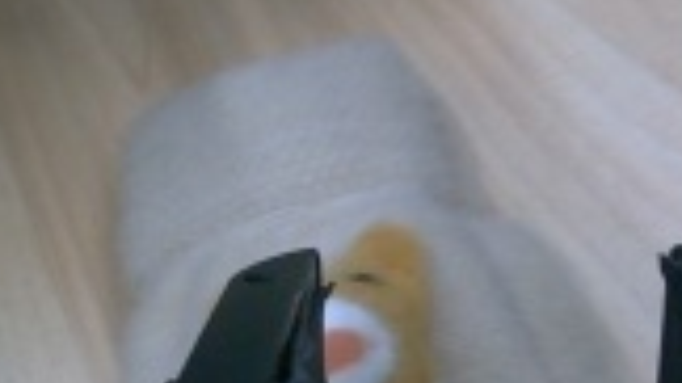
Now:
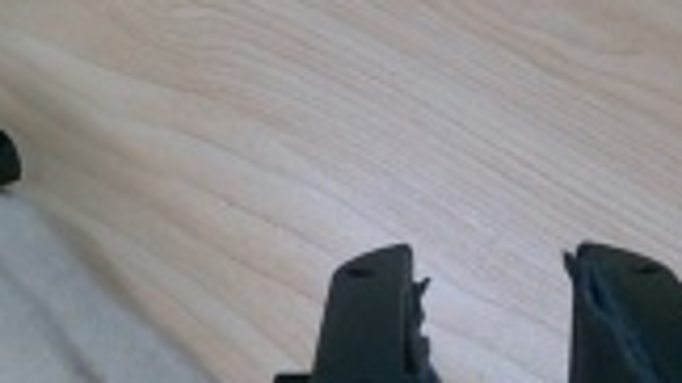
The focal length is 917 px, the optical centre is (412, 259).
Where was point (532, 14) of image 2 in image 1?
out of view
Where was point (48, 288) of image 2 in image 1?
[574, 379]
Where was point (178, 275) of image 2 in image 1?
hidden
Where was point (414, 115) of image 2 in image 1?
out of view
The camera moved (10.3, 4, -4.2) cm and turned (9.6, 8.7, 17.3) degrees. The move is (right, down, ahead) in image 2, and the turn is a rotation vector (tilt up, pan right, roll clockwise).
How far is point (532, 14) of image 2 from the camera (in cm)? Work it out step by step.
In image 1: out of view, so can't triangulate
Depth by eye ≈ 29.8 cm
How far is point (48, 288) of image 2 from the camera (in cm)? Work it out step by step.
In image 1: (574, 379)
Lens distortion: small
Without the rotation = (574, 379) rotated by (-9.6, -8.7, -17.3) degrees = (490, 500)
Parallax in x = 490 - 48 = 442 px
Pixels from centre = 490 - 412 = 78 px
Depth = (focal length * move right - pixels from centre * move ahead) / parallax = (917 * 10.3 - 78 * (-4.2)) / 442 = (9445.1 - (-327.6)) / 442 = 9772.7 / 442 = 22.1 cm
